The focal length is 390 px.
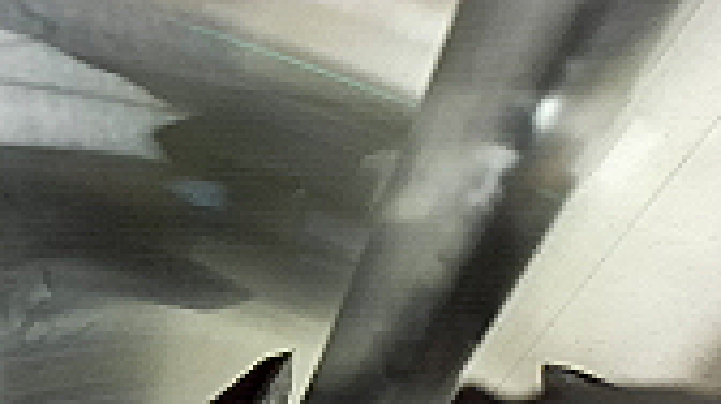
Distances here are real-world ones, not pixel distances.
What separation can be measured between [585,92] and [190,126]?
20.7 centimetres

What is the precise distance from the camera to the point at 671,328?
768 mm

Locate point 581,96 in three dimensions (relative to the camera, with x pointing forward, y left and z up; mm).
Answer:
(72, -41, 20)

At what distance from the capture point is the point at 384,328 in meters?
0.10

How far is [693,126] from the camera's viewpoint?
0.66 m

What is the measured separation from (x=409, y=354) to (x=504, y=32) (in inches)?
3.01

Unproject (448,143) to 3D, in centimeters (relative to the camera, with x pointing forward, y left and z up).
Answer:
(8.1, -1.8, 1.2)

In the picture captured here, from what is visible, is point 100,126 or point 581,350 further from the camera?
point 581,350

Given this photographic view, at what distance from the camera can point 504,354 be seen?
78.7cm

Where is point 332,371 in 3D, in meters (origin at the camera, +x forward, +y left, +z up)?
(0.111, 0.008, -0.049)

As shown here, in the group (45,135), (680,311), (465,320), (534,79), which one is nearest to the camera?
(534,79)

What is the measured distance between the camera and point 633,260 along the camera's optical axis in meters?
0.73

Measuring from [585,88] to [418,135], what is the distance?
1.32 inches

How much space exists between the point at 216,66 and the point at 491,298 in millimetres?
195

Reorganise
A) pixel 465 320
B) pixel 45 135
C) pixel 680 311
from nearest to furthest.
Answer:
1. pixel 465 320
2. pixel 45 135
3. pixel 680 311

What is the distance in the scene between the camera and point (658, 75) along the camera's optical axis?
0.63m

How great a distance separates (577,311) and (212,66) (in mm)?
797

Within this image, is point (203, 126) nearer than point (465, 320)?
No

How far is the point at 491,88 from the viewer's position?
7.5cm

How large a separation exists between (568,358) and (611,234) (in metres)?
0.27

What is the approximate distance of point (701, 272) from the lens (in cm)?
72.8

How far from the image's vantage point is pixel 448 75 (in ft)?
0.27

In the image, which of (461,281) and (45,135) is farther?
(45,135)
